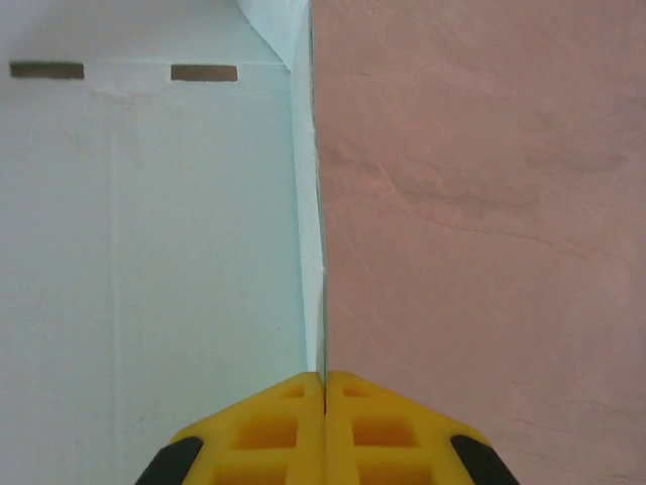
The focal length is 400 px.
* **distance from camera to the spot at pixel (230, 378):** 13.1 centimeters.
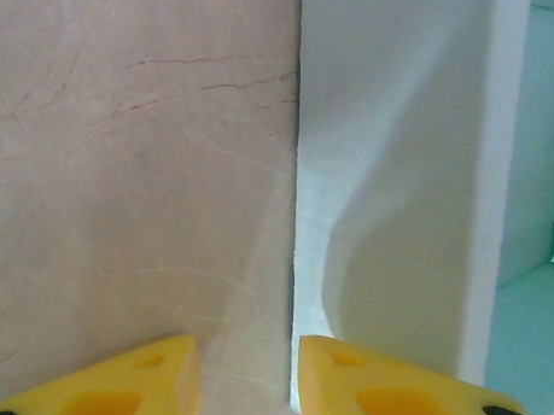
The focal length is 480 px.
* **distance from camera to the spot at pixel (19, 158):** 6.6 centimeters.
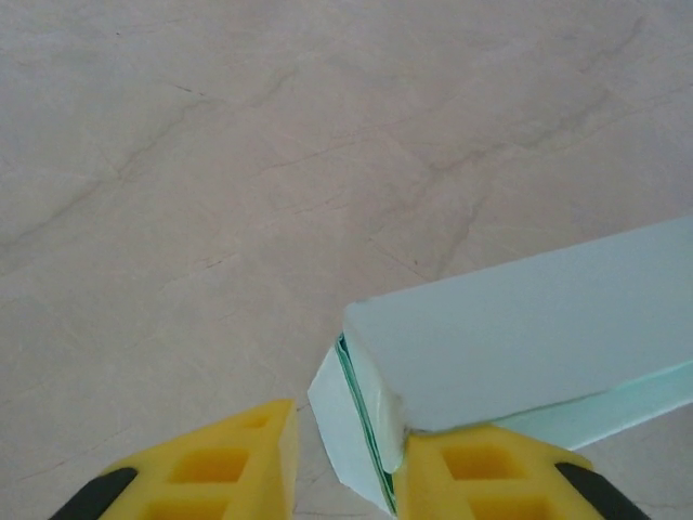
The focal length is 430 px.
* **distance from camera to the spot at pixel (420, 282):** 21.9 centimeters.
